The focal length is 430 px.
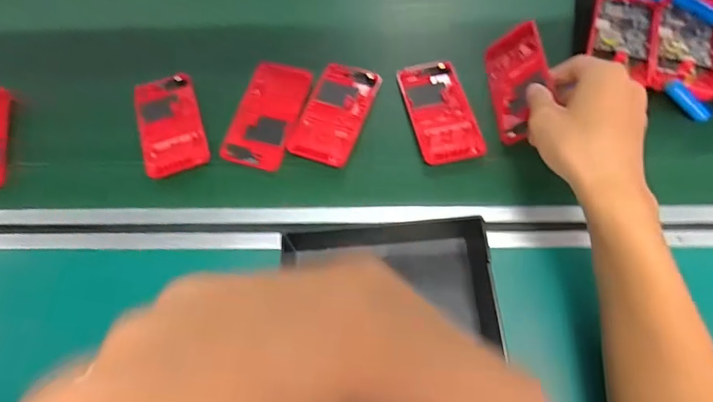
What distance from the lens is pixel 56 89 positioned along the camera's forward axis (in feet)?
2.139

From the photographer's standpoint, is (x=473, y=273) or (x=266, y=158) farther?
(x=266, y=158)

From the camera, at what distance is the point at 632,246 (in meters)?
0.293

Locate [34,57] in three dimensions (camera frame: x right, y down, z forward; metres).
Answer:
(-0.460, -0.205, 0.613)

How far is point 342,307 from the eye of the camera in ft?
1.255

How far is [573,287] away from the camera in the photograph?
37.2 centimetres

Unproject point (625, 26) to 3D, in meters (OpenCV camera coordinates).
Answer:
(0.290, -0.188, 0.465)

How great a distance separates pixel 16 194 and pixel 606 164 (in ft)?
2.396

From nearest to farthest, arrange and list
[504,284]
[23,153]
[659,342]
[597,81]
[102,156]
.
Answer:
[659,342] < [597,81] < [504,284] < [23,153] < [102,156]

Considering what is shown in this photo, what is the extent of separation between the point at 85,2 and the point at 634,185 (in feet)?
2.524

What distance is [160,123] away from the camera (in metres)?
0.443

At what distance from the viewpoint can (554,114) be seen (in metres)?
0.339

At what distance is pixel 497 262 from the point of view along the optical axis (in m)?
0.391

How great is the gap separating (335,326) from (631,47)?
41.6 cm

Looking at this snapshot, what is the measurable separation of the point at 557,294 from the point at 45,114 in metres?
0.727

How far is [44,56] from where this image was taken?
0.625 m

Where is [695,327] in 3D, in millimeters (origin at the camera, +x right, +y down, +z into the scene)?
(218, 82, 280)

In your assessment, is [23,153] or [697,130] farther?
[23,153]

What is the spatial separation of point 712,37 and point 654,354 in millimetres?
365

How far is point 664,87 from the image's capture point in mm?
430

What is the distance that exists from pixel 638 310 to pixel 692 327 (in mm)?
31

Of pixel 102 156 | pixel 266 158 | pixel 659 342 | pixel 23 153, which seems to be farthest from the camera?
pixel 102 156

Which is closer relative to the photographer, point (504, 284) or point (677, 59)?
point (504, 284)
